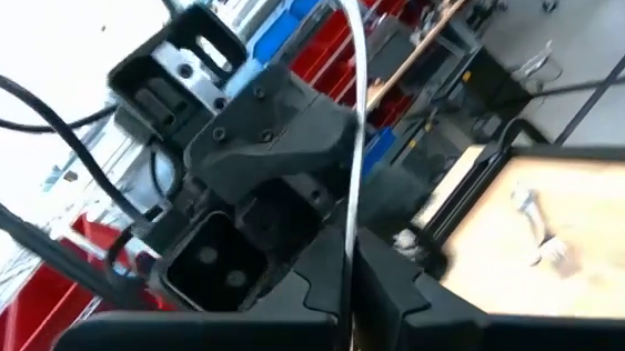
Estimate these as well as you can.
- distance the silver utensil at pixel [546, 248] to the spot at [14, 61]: 346.6 cm
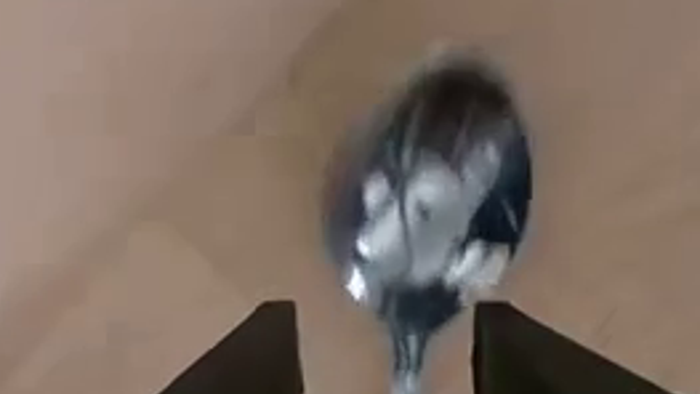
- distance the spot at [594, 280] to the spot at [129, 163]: 9.2 cm
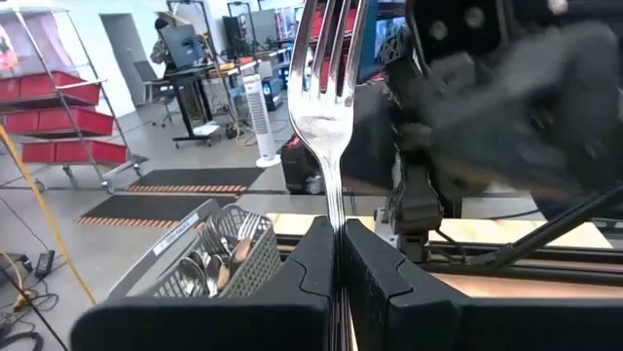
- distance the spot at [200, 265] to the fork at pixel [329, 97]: 41.5 cm
